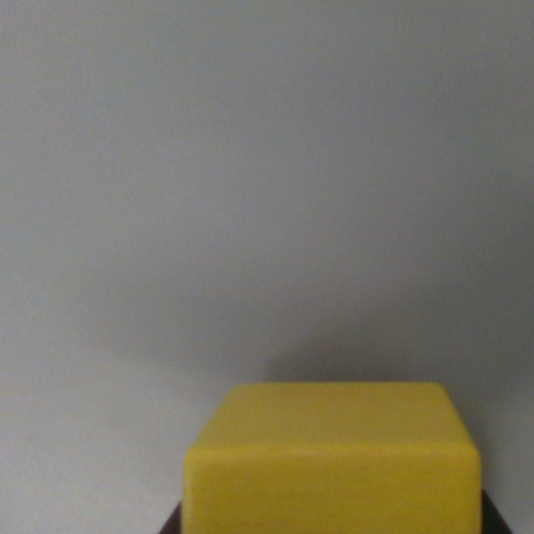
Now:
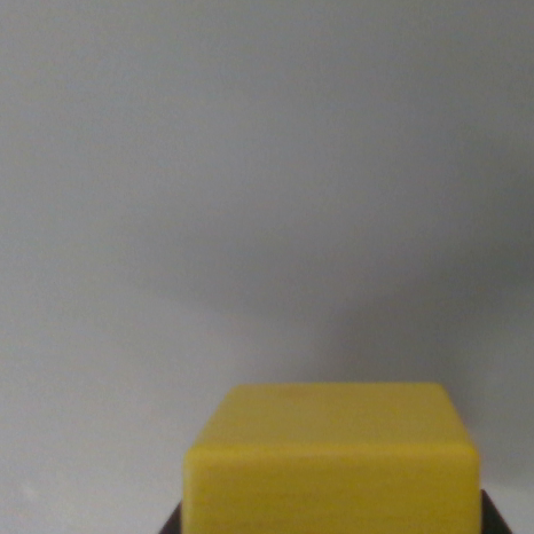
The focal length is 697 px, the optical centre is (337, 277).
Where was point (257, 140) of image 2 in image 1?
[243, 97]
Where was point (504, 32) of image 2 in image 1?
out of view
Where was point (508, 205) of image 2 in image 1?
[529, 171]
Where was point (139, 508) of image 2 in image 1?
[112, 516]
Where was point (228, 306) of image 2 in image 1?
[212, 287]
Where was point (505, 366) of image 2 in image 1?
[526, 354]
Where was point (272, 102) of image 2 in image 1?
[260, 53]
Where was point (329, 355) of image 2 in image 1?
[326, 343]
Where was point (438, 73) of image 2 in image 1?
[450, 20]
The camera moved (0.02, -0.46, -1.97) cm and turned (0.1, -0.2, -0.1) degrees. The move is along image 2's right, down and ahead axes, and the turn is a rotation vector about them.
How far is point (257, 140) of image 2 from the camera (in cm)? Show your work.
In image 1: (243, 97)
Lens distortion: small
With the camera's turn undone = (243, 97) rotated by (-0.1, 0.2, 0.1) degrees = (246, 98)
Shift in y = 98 − 140 = -42 px
Pixels from centre = 98 − 277 = -179 px
Depth = (focal length × move down − pixels from centre × move ahead) ÷ shift = (697 × (-0.46) − (-179) × (-1.97)) ÷ (-42) = (-320.62 − 352.63) ÷ (-42) = -673.25 ÷ (-42) = 16.0 cm
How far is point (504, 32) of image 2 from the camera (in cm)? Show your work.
In image 1: out of view, so can't triangulate
Depth ≈ 15.8 cm
